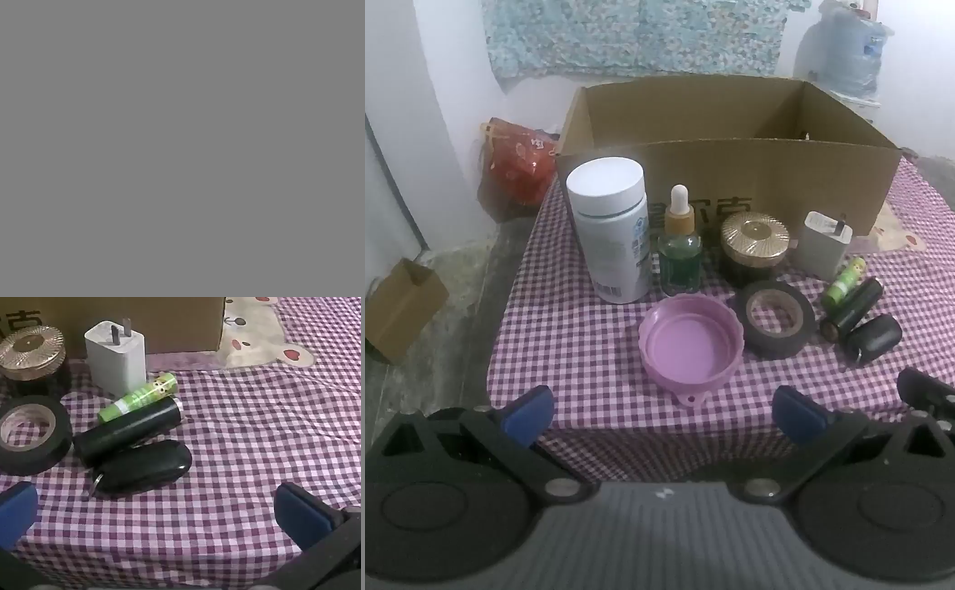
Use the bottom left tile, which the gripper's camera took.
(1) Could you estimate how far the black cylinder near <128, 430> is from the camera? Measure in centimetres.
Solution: Its depth is about 25.3 cm.
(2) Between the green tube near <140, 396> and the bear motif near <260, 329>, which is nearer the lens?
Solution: It's the green tube.
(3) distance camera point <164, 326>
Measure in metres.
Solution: Estimated at 0.311 m.
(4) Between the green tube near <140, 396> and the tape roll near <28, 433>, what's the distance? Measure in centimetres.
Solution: Approximately 9.6 cm.
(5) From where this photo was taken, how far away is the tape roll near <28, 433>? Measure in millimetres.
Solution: It's 279 mm away.
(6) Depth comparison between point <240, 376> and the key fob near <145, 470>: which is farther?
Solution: Point <240, 376>, it's more distant.
